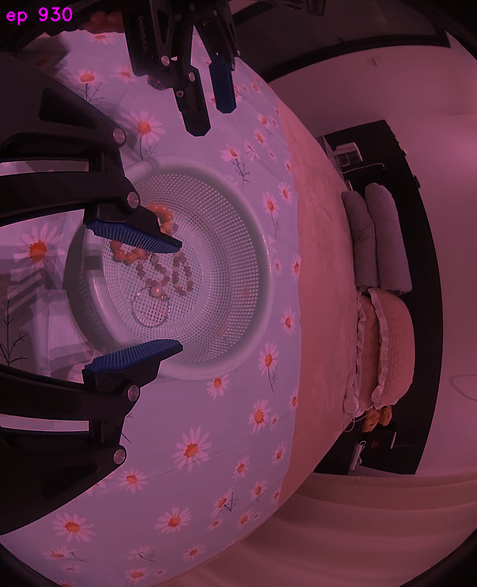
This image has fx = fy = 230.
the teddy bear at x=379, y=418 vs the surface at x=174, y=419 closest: the surface at x=174, y=419
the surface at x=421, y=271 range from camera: 1137mm
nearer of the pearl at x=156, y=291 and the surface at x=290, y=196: the pearl at x=156, y=291
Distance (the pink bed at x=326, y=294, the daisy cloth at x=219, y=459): 550mm
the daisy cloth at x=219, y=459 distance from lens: 268mm
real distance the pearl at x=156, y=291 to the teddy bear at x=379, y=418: 1628mm
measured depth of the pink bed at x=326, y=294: 656mm
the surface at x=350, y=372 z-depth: 932mm
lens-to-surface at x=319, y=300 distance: 603mm
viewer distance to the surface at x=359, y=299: 1113mm
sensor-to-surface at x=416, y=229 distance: 1171mm
